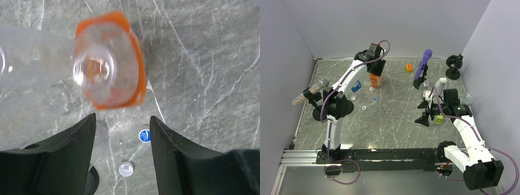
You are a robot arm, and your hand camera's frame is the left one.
The distance from the fingertips to the white cap located at (x=126, y=168) is 10 inches.
The blue cap located at (x=143, y=135) lies roughly 7 inches from the fingertips.
